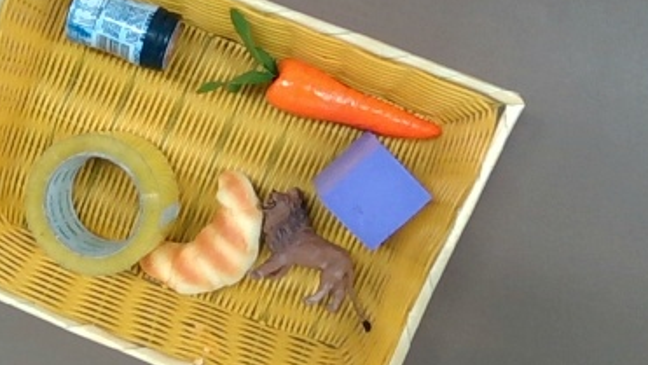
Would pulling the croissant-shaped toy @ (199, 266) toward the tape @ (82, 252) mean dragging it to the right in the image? no
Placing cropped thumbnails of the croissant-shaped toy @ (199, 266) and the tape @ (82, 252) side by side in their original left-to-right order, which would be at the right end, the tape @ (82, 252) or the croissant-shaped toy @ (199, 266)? the croissant-shaped toy
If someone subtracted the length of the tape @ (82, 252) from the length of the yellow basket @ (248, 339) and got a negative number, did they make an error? yes
